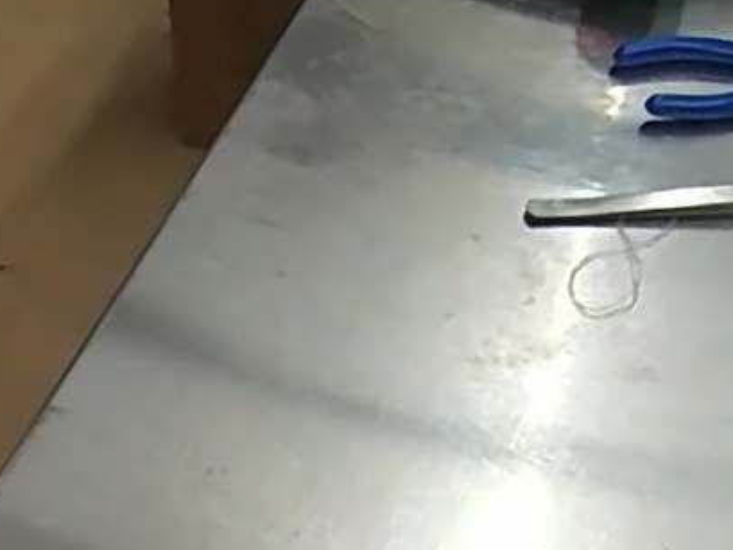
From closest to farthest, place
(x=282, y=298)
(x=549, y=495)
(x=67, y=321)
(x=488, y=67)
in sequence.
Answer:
(x=549, y=495) → (x=282, y=298) → (x=488, y=67) → (x=67, y=321)

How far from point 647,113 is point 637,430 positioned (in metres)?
0.170

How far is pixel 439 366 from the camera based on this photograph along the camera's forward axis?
1.176ft

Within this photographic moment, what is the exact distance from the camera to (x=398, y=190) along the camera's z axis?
1.385 ft

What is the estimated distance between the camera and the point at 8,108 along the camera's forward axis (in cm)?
169.3

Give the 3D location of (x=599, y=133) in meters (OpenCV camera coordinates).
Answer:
(0.097, -0.059, 0.450)

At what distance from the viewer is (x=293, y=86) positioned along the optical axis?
456mm

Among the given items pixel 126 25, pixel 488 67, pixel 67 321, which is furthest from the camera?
pixel 126 25

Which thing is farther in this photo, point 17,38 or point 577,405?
point 17,38

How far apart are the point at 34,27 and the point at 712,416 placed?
153.9 centimetres

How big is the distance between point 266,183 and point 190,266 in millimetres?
48

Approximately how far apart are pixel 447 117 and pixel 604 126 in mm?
67

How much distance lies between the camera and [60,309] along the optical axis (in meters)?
1.217

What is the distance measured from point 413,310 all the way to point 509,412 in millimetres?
53

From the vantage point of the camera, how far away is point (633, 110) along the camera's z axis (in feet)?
1.506

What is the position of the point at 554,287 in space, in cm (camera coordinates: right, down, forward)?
(6.7, 0.4, 38.4)

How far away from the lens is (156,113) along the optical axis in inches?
59.21

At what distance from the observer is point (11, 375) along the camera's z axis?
119.7cm

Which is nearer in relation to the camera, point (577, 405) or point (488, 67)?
point (577, 405)

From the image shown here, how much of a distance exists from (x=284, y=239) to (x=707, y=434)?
0.538 feet

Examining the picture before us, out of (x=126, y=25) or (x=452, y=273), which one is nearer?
(x=452, y=273)

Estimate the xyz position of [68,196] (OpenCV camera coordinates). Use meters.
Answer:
(-0.418, -0.111, 1.568)

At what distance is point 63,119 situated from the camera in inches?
63.74
